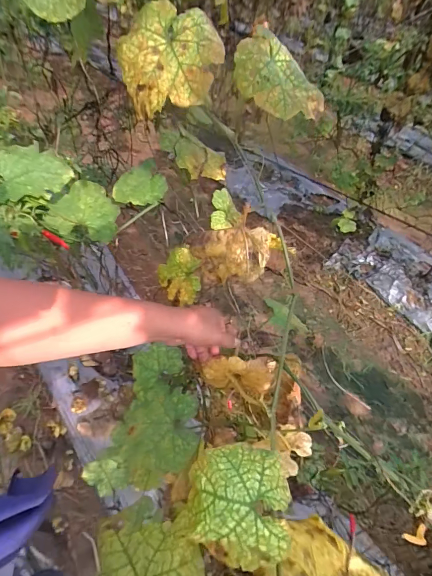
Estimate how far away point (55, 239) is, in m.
0.47
